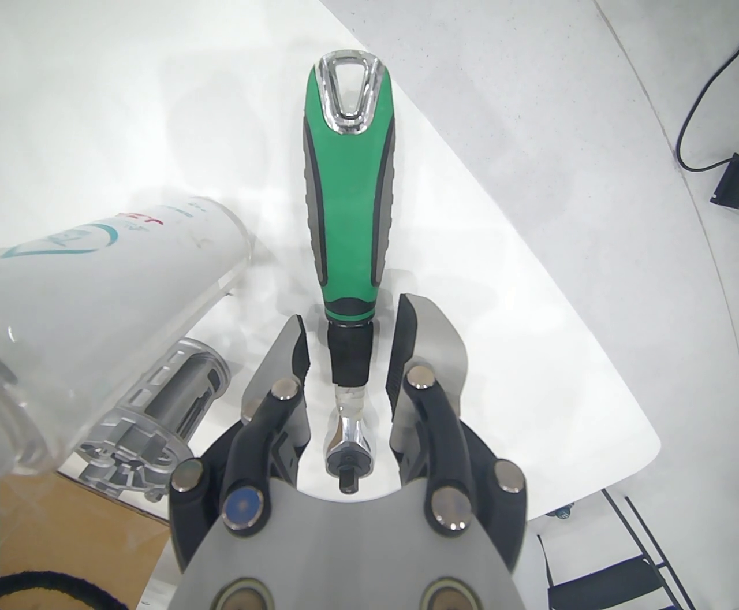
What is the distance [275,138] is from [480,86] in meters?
0.68

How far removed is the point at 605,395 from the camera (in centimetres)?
15.6

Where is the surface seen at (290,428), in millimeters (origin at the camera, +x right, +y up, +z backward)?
(-19, -35, -80)

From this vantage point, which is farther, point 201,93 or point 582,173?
point 582,173

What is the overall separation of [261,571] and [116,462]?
0.343 feet

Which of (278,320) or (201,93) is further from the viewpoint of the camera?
(278,320)

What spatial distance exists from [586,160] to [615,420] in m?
0.72

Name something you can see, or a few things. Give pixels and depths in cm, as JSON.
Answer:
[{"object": "ratchet wrench", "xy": [349, 190], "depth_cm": 8.3}]

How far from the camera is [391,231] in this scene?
0.372ft

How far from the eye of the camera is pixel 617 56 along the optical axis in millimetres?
511

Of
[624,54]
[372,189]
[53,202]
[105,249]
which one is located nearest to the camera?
[105,249]

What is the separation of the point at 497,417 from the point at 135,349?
18.0cm

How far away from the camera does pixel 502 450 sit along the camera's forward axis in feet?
0.60

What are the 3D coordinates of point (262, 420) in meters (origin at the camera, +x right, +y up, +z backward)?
(-0.026, -0.032, -0.078)

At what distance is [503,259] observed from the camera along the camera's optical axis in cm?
11.7

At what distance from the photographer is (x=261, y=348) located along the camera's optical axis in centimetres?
14.5

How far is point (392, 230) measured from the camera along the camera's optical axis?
11.3 centimetres

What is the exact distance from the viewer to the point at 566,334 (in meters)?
0.14
